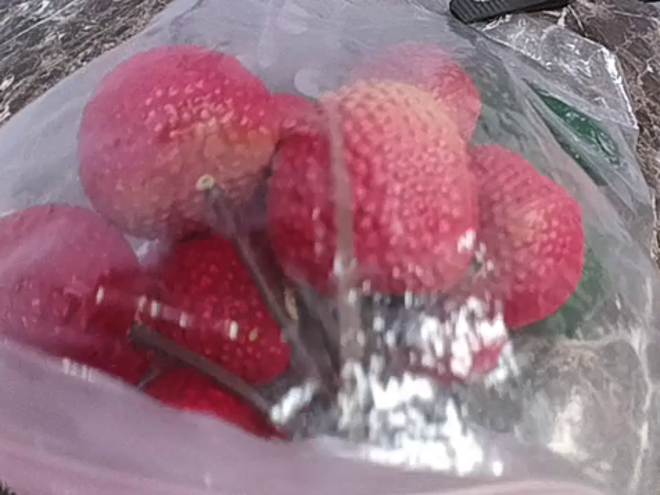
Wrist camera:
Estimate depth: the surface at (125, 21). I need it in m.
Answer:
It's about 0.305 meters away.
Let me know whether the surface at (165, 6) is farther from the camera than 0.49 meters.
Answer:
No.
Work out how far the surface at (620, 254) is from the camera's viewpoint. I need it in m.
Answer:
It's roughly 0.207 meters from the lens.
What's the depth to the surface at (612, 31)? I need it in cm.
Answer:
Depth: 33.6 centimeters.
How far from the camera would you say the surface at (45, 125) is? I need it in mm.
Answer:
Around 251 millimeters.
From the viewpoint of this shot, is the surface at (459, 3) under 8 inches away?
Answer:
No.
